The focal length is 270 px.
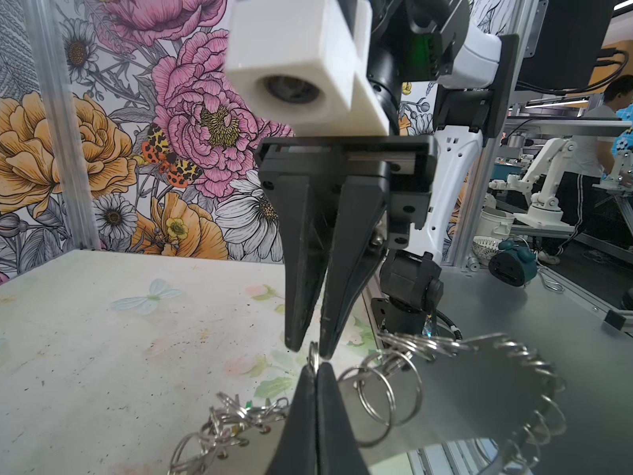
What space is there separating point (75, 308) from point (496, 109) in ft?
2.41

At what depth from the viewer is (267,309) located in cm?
50.9

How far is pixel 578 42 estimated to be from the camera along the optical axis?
0.58m

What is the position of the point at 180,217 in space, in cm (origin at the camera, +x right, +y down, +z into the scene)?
(-36.7, -5.1, 72.1)

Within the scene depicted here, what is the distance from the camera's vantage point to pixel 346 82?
79 millimetres

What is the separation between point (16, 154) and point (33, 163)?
37mm

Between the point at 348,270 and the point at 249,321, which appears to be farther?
the point at 249,321

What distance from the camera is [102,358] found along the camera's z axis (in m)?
0.38

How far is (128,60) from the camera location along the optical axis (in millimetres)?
595

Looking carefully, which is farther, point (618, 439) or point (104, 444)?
point (618, 439)

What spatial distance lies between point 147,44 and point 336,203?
2.301ft

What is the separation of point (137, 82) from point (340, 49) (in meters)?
0.74

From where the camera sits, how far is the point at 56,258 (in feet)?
2.17

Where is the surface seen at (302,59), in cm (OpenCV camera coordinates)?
(-0.3, -4.2, 6.5)

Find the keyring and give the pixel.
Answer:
[482,395]

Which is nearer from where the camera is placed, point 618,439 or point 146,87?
point 618,439

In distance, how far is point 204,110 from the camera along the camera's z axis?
2.072 ft

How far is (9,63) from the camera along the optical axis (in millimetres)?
521
